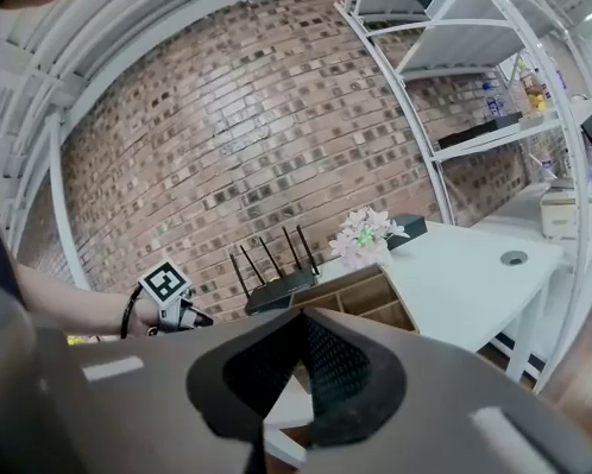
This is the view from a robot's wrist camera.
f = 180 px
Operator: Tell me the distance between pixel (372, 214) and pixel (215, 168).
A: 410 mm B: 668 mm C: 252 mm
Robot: B
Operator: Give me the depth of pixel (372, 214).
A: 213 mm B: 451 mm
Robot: B
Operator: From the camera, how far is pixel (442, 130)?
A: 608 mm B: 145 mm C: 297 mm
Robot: A
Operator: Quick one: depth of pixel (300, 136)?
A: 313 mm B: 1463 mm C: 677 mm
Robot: C
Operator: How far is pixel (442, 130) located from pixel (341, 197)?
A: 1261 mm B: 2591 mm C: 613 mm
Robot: C
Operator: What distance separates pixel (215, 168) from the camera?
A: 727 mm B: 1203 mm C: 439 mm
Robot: A
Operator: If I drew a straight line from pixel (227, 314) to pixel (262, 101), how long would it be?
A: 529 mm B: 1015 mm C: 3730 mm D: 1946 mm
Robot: B
